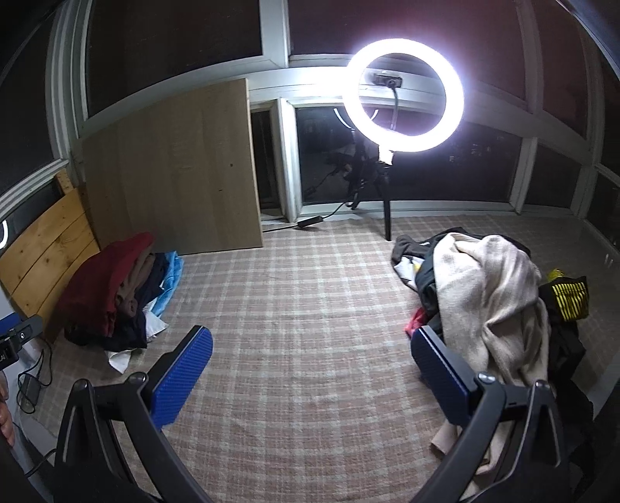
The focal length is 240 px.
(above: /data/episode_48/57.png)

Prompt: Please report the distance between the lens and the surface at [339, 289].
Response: 17.5 inches from the camera.

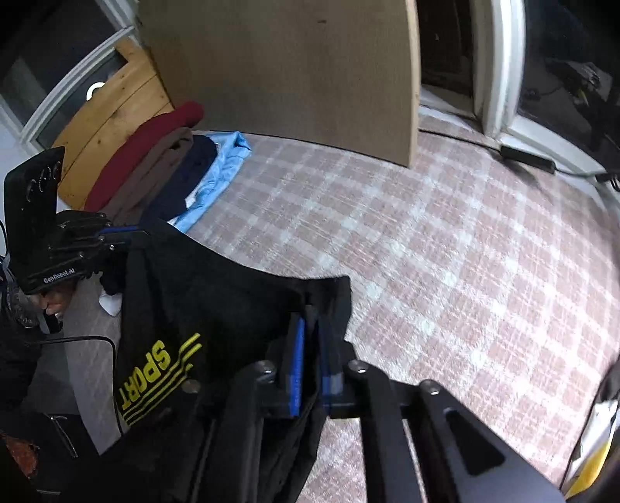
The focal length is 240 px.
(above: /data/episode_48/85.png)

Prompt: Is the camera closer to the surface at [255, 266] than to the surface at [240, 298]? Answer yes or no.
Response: No.

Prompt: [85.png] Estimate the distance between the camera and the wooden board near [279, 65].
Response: Maybe 8.0 inches.

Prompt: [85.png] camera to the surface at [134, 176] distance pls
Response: 8.6 inches.

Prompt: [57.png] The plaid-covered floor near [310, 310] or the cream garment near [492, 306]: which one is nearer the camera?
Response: The cream garment.

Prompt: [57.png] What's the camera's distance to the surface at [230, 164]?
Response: About 19.0 inches from the camera.

